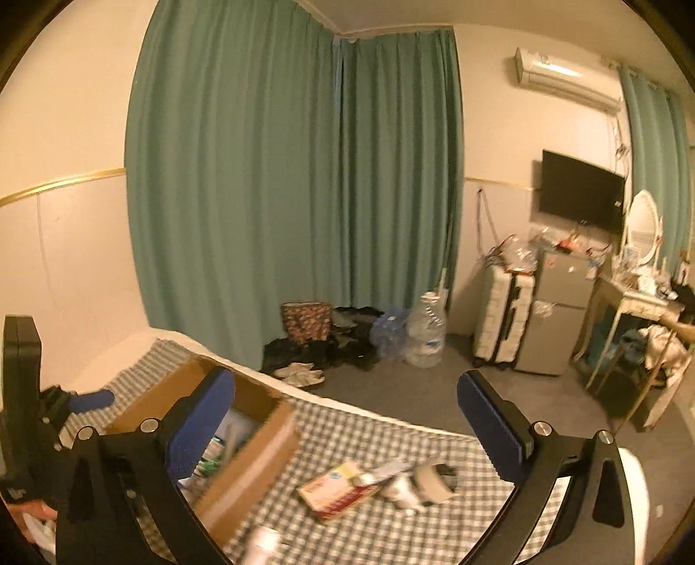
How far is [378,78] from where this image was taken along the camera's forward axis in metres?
1.513

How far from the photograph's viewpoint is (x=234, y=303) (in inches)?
46.22

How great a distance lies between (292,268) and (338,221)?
1.875 ft

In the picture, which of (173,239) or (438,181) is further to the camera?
(438,181)

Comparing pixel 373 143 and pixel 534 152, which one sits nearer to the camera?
pixel 534 152

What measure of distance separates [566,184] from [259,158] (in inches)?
71.13

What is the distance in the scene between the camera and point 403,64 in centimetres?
140.9

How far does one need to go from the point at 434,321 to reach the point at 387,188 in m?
1.017

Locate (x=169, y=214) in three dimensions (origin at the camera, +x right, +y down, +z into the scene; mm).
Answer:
(-641, -280, 787)

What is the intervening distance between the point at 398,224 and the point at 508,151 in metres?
0.955

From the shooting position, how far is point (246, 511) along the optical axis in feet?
0.873

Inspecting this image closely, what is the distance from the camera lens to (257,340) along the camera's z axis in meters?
1.350

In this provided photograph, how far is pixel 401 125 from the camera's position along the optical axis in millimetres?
1616

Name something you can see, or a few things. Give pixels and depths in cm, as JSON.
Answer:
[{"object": "carton", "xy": [339, 491], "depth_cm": 31.6}, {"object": "box", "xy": [252, 456], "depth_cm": 28.1}]

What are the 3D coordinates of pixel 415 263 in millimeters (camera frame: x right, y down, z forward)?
(495, -206, 1907)

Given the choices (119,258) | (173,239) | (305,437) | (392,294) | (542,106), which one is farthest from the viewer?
(392,294)

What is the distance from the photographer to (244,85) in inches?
35.39

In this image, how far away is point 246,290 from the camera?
1.241 meters
